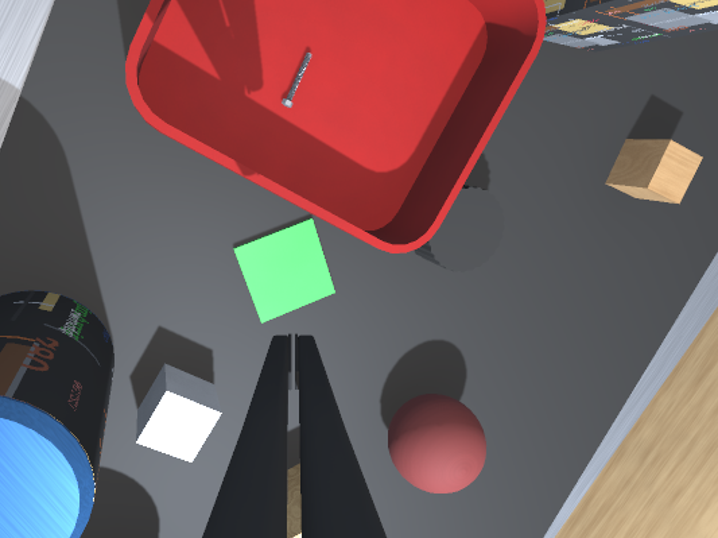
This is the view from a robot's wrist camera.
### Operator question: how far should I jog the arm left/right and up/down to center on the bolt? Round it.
0 cm to the right and 8 cm up.

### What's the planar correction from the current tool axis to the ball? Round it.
8 cm to the right and 10 cm down.

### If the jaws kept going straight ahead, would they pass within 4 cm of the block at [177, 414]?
Nope.

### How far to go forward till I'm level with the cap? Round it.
10 cm.

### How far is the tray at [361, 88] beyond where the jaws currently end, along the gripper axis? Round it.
12 cm.

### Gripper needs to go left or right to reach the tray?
Right.

